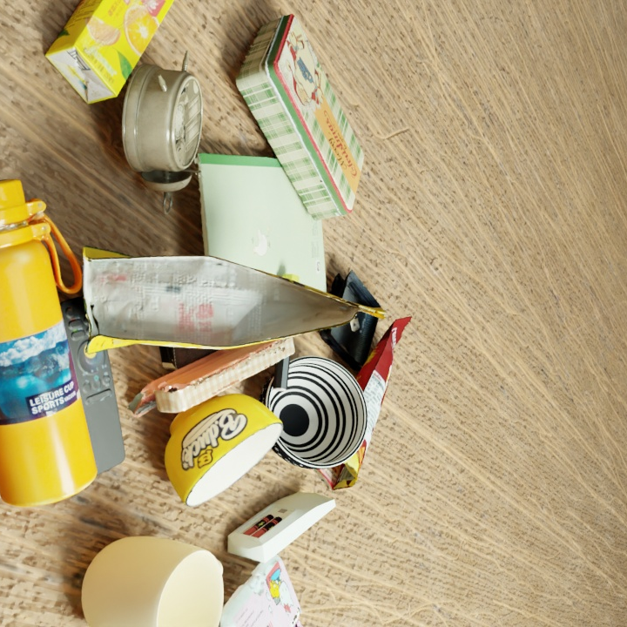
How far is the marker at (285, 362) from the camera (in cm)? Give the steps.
Opposite edges: (290, 275), (281, 389)
Physical size parallel to the image plane ≈ 12.0 cm
Apparent size = √((290 − 281)² + (389 − 275)²) = 114 px
Focal length ≈ 800 px
Distance = focal length × physical size / apparent size = 800 × 12.0 / 114 = 84.2 cm
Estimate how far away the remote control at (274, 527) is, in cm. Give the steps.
Opposite edges: (237, 555), (320, 494)
Physical size parallel to the image plane ≈ 11.1 cm
Apparent size = √((320 − 237)² + (555 − 494)²) = 103 px
Distance = focal length × physical size / apparent size = 800 × 11.1 / 103 = 86.2 cm
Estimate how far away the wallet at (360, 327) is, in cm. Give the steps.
Opposite edges: (351, 270), (357, 371)
Physical size parallel to the image plane ≈ 12.5 cm
Apparent size = √((357 − 351)² + (371 − 270)²) = 101 px
Distance = focal length × physical size / apparent size = 800 × 12.5 / 101 = 99.0 cm
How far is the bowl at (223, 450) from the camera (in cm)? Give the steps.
Opposite edges: (167, 476), (272, 411)
Physical size parallel to the image plane ≈ 11.6 cm
Apparent size = √((272 − 167)² + (476 − 411)²) = 123 px
Distance = focal length × physical size / apparent size = 800 × 11.6 / 123 = 75.4 cm
